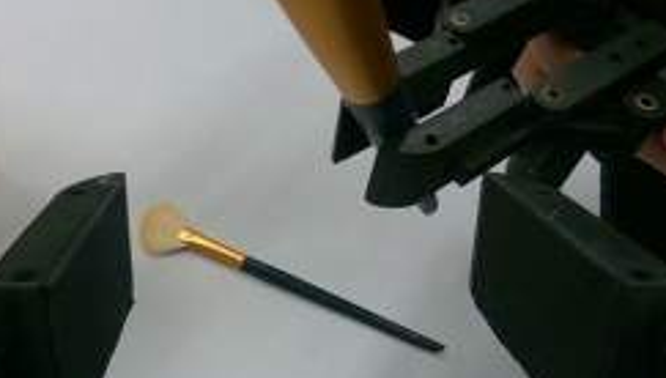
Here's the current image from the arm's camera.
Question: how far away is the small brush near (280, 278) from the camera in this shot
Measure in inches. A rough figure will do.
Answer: 12 in

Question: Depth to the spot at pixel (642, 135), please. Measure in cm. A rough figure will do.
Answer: 15 cm

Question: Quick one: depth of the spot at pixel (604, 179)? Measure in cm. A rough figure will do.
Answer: 50 cm

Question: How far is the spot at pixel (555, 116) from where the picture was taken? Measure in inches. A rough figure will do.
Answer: 6 in

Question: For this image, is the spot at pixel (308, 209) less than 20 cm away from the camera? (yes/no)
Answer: No

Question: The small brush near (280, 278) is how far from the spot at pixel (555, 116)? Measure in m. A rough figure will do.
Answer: 0.18 m

